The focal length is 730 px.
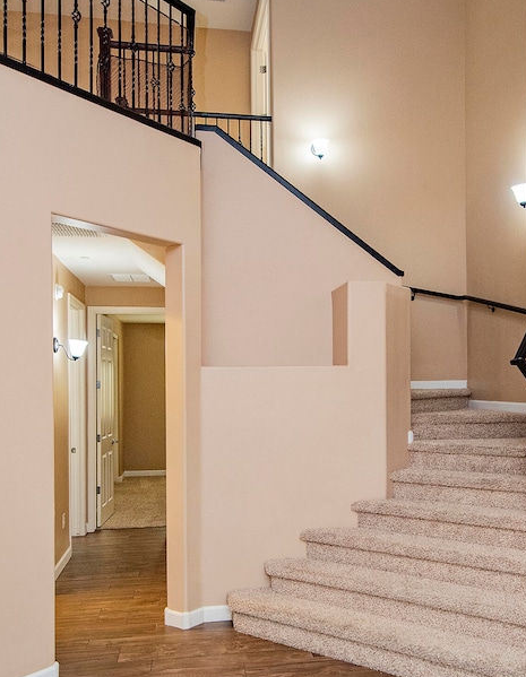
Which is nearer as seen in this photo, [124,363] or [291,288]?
[291,288]

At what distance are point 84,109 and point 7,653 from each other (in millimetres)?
2756

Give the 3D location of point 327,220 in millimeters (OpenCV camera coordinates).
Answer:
(490, -893, 5495)

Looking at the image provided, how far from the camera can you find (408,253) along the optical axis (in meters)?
6.88

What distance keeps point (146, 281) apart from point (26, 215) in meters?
4.15

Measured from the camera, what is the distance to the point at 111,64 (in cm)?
579

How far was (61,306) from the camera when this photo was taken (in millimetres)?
6539

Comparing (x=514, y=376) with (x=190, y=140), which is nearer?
(x=190, y=140)

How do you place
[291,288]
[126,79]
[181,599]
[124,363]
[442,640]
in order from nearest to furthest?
1. [442,640]
2. [181,599]
3. [291,288]
4. [126,79]
5. [124,363]

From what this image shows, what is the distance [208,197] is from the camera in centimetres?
517

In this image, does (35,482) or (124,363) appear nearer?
(35,482)

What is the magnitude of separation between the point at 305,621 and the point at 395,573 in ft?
1.89

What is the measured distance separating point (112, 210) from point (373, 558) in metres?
2.52

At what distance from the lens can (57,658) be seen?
4116 mm

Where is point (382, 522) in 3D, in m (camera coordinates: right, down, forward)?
(0.74, 1.14, 4.57)

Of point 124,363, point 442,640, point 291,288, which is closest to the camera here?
point 442,640

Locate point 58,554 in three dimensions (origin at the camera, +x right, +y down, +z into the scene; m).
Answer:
(-1.66, 1.75, 6.11)

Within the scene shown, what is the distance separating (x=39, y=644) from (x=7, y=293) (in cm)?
173

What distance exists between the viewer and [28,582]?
3652mm

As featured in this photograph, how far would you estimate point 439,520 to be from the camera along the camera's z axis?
4288 mm

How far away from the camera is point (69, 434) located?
23.1 ft

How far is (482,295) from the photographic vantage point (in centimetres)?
655

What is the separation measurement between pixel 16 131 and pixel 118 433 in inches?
351
